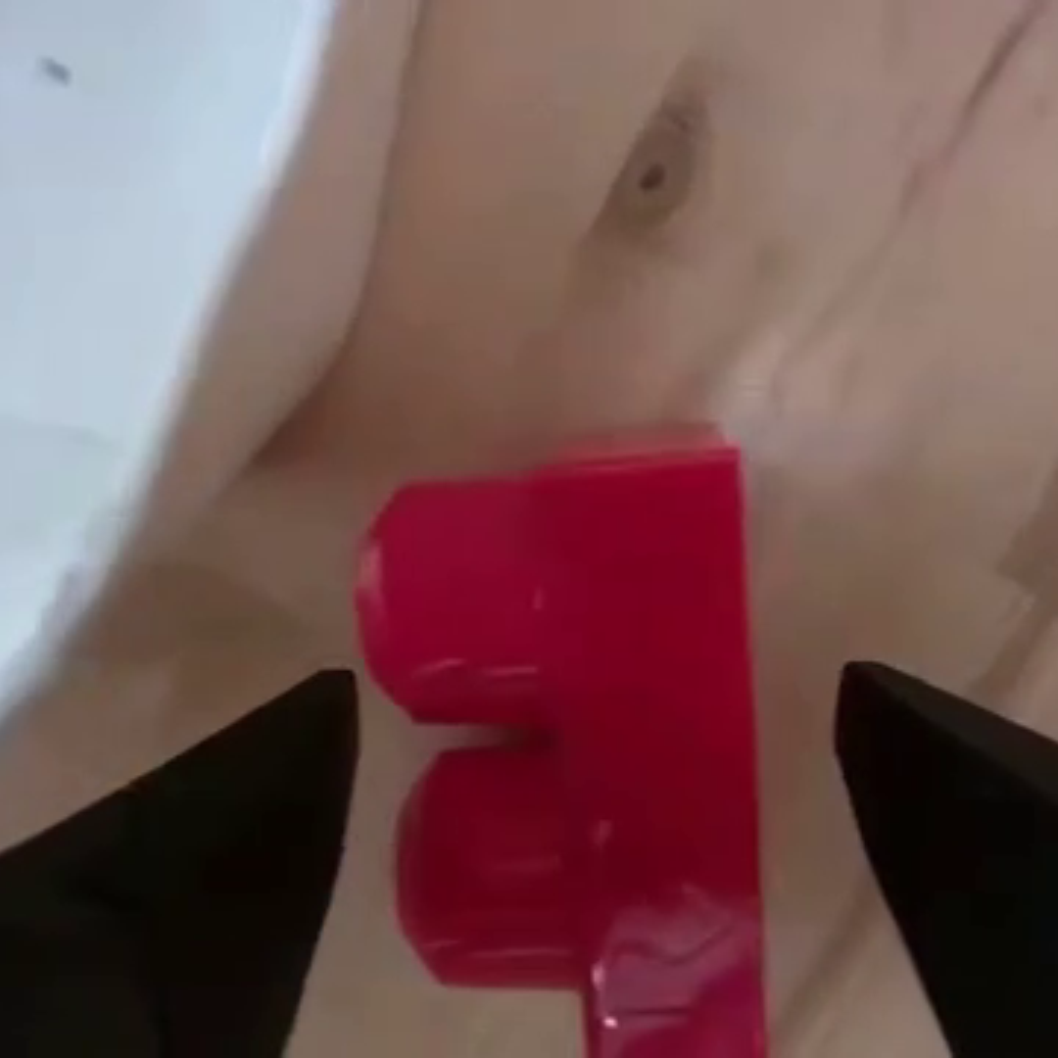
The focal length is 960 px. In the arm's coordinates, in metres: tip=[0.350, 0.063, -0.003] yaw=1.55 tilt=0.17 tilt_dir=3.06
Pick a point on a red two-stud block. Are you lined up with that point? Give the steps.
Red two-stud block: at (553, 577)
Spot straight below the gripper: (601, 705)
Error right in the image ≈ -0.006 m
Error up in the image ≈ 0.020 m
Image right, in the arm's axes = (cos(yaw), sin(yaw)) = (cos(1.55), sin(1.55)) = (0.021, 1.000)
Image up, in the arm's axes = (-sin(yaw), cos(yaw)) = (-1.000, 0.021)
Move = error right × image right + error up × image up = -0.006 × (0.021, 1.000) + 0.020 × (-1.000, 0.021) = (-0.020, -0.006) m
New position = tip + move = (0.350, 0.063) + (-0.020, -0.006) = (0.330, 0.057) m
Distance to move = √((-0.020)² + (-0.006)²) = 0.021 m
Lined up (within 0.02 m)? 0.021 ≥ 0.02, so no
